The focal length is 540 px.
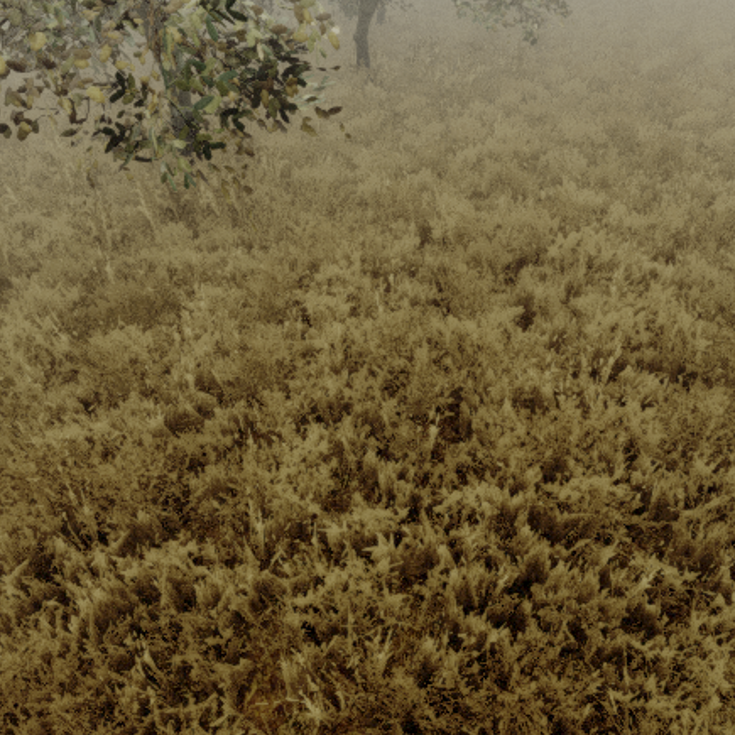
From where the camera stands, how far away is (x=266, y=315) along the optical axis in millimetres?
5416

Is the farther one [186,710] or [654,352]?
[654,352]

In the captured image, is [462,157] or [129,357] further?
[462,157]

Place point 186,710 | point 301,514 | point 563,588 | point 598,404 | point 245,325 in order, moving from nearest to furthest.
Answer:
point 186,710 → point 563,588 → point 301,514 → point 598,404 → point 245,325

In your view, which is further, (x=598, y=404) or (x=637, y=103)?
(x=637, y=103)

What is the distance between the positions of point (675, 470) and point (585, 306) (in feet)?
6.69

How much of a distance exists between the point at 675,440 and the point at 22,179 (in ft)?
28.3

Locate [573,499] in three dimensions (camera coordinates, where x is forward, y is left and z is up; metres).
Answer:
(3.27, -1.29, -0.83)

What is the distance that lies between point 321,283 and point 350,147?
417 centimetres

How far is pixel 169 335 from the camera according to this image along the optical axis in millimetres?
5500

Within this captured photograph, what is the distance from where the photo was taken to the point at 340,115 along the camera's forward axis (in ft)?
35.6

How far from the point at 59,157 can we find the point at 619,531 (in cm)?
955

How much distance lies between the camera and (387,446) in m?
4.29

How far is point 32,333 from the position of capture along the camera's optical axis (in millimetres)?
4808

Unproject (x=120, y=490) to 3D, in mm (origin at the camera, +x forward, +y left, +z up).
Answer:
(3435, 1566, -798)

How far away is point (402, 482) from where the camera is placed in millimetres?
3652

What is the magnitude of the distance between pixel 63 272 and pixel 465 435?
183 inches

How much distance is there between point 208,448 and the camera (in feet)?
12.6

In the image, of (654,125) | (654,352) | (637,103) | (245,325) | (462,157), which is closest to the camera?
(654,352)

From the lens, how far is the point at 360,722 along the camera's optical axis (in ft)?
8.83

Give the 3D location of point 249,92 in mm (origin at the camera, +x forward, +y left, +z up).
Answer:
(6340, 1303, 3026)

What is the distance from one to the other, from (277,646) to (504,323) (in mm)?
3236

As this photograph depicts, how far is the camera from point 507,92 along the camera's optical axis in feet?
38.1
